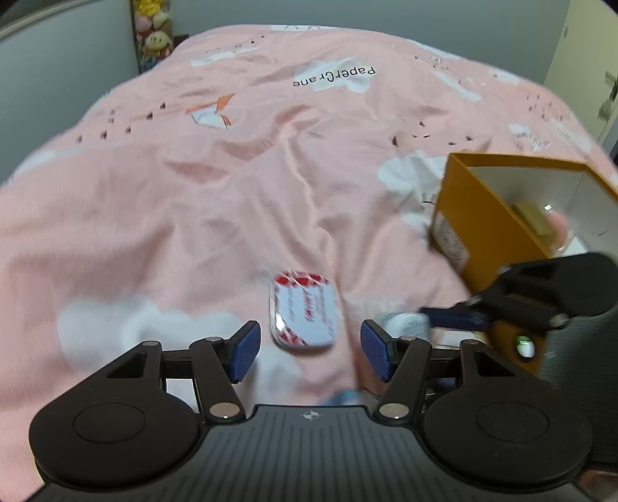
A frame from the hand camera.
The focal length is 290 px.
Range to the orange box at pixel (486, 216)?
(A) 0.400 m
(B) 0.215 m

B

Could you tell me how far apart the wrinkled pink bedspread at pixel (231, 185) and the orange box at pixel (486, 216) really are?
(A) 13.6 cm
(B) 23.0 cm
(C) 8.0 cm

B

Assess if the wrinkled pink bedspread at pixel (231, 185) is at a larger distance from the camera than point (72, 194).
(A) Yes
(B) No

A

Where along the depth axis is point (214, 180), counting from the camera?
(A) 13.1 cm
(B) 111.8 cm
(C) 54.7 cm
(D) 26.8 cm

D

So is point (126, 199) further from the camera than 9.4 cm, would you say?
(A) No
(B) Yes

B

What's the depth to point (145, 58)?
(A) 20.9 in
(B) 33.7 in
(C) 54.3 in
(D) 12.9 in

C

